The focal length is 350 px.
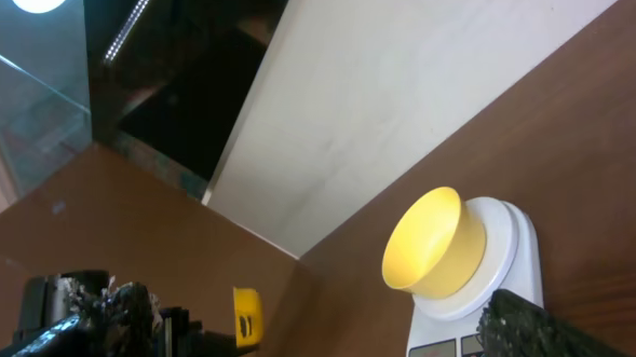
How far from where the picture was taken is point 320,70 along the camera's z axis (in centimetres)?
67.1

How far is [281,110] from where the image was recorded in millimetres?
776

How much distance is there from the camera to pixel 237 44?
2.294 feet

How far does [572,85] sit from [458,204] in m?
0.23

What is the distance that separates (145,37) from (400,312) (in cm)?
76.0

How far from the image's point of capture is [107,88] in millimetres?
944

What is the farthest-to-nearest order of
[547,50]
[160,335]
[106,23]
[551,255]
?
[106,23], [547,50], [160,335], [551,255]

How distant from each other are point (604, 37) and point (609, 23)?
25mm

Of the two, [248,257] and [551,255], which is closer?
[551,255]

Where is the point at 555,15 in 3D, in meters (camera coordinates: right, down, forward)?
(0.328, -0.225, 0.473)

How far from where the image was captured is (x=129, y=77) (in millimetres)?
882

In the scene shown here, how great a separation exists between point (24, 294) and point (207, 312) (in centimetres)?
70.6

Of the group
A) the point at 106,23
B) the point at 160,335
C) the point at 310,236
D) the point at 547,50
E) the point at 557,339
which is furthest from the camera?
the point at 310,236

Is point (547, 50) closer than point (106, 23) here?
Yes

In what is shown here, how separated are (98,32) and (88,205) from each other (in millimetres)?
485

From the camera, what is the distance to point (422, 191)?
2.041 ft

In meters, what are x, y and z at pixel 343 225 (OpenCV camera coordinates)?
(0.069, 0.126, 0.930)

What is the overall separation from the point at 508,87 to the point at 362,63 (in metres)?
0.25

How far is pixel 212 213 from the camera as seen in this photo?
1156mm

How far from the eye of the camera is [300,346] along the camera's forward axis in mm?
704

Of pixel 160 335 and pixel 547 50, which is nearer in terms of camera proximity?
pixel 160 335

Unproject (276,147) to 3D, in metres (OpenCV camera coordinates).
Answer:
(-0.100, -0.077, 0.861)

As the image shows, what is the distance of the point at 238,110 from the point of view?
82.5cm
